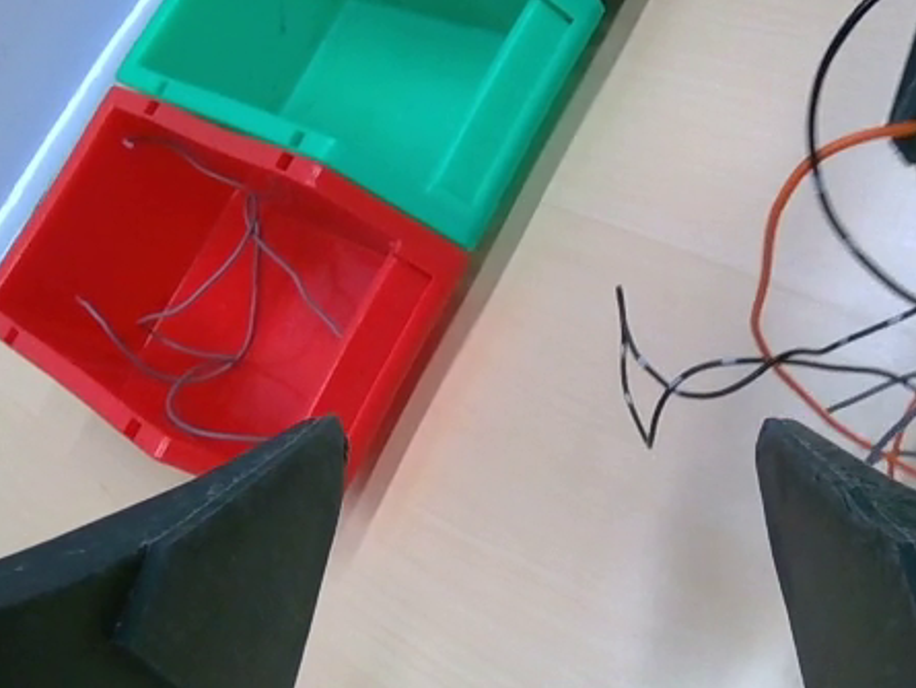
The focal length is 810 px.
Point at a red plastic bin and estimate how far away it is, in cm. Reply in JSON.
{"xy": [132, 229], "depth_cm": 37.6}
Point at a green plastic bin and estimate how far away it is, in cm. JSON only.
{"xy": [375, 29], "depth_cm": 41.6}
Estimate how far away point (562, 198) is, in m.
0.348
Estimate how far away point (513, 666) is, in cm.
29.2
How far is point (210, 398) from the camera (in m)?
0.366
